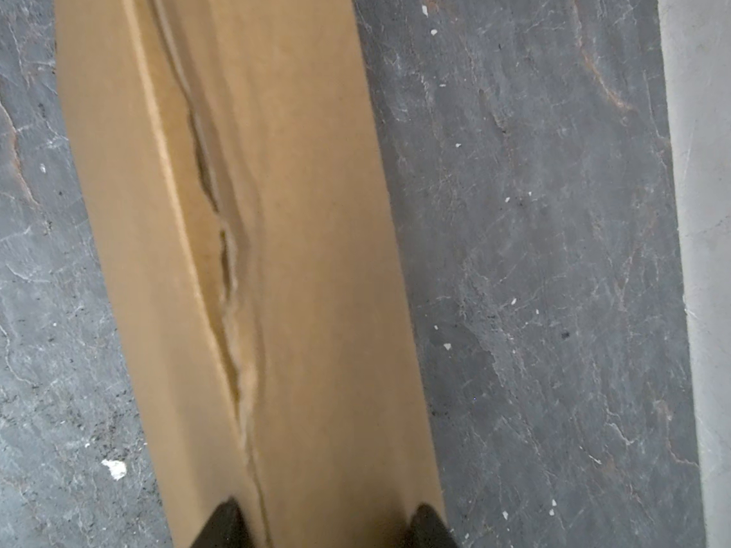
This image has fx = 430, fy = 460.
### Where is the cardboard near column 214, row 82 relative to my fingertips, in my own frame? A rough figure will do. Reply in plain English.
About 17 mm to the left, 83 mm up and 14 mm forward.

